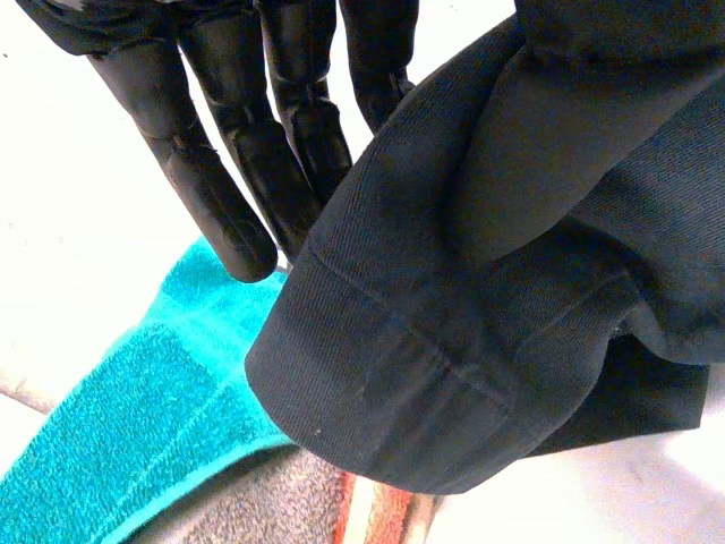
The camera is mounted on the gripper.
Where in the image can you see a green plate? not found
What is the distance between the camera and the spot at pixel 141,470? 23.0 centimeters
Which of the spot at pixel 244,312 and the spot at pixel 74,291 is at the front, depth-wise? the spot at pixel 244,312
